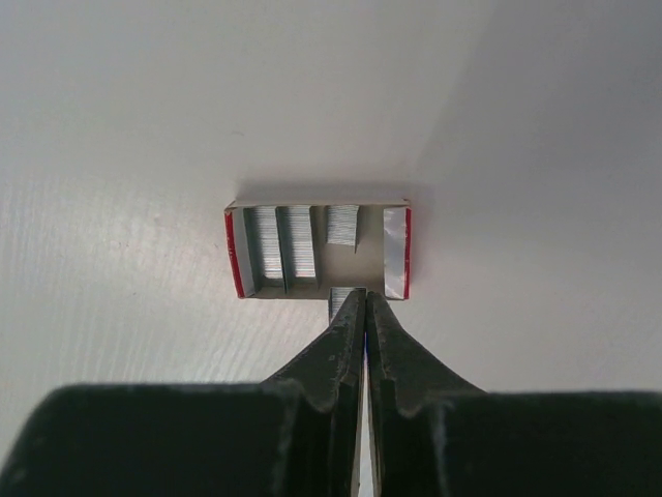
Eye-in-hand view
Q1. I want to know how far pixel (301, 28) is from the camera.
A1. 14.6 cm or so.

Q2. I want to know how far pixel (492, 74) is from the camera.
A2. 14.1 cm or so.

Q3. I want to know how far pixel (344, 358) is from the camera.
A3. 8.9 cm or so.

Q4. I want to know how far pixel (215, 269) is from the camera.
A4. 18.7 cm or so.

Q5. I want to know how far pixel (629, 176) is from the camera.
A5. 14.5 cm or so.

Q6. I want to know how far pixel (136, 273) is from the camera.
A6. 19.4 cm or so.

